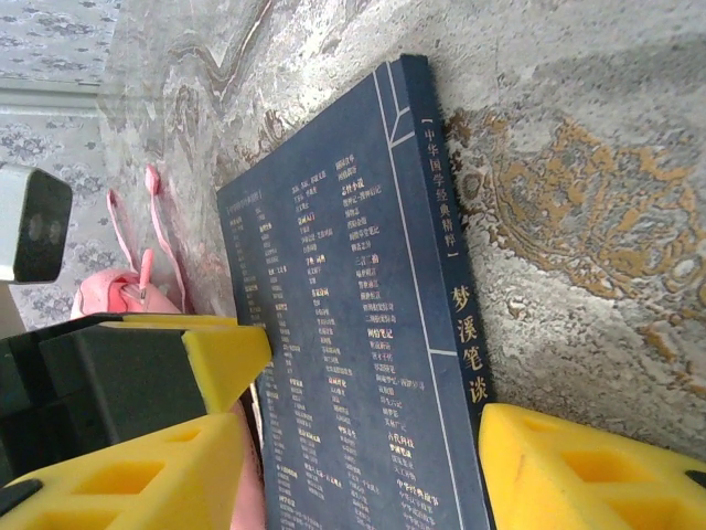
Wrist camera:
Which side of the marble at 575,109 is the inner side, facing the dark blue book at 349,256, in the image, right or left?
Left
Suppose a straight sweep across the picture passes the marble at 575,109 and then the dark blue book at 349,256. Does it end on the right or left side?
Left
